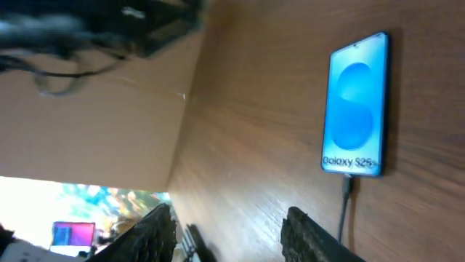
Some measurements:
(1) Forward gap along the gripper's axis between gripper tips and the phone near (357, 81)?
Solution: Looks like 200 millimetres.
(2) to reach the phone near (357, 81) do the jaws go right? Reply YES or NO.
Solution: YES
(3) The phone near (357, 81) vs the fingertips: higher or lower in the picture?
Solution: The phone near (357, 81) is higher in the picture.
